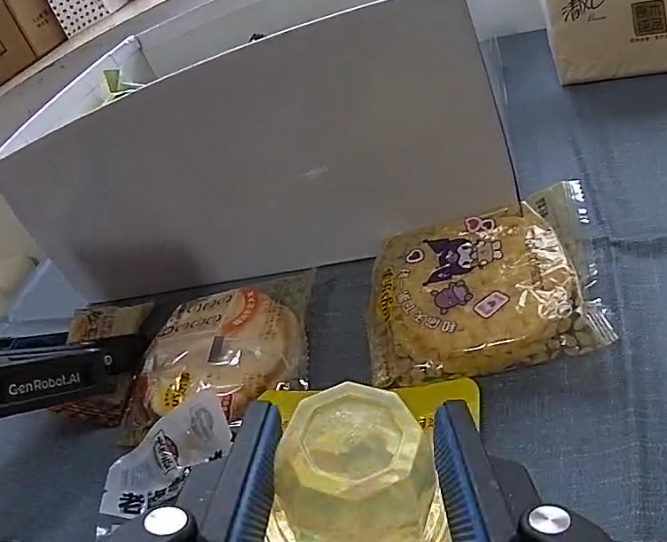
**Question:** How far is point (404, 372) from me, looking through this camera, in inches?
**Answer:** 7.9 in or so.

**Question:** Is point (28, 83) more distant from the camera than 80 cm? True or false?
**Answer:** false

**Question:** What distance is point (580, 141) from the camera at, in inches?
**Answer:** 10.9 in.

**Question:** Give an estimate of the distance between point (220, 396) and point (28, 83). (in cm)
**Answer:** 59.3 cm or so.

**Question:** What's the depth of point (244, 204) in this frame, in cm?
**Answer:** It's about 26.1 cm away.

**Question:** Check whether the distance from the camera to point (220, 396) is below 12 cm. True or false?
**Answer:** false

